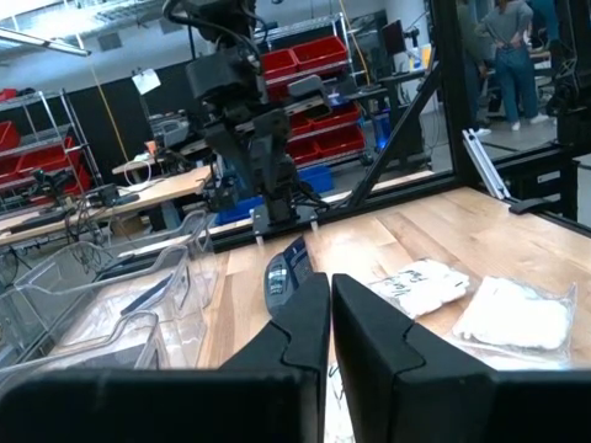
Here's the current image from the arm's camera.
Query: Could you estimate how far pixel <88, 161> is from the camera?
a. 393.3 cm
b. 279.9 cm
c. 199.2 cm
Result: a
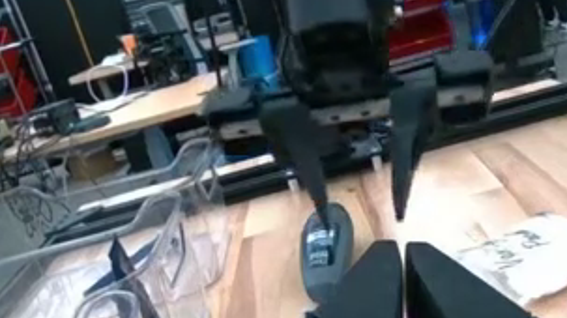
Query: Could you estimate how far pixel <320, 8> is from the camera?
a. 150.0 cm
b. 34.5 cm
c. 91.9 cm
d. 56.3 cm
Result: b
